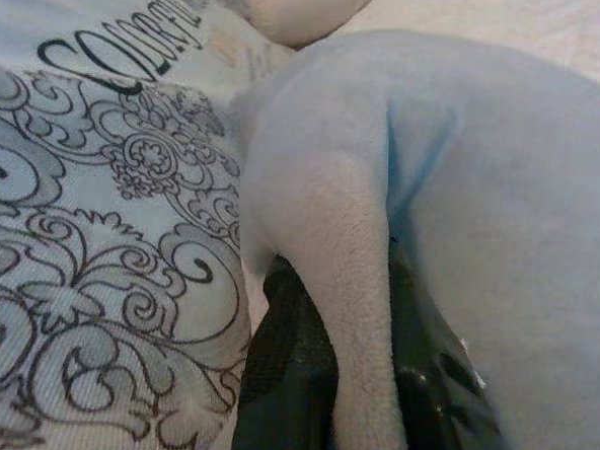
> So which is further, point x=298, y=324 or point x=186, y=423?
point x=186, y=423
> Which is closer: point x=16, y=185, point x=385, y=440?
point x=385, y=440
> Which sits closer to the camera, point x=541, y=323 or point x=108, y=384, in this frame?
point x=541, y=323
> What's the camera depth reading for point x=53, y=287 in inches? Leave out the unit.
5.1
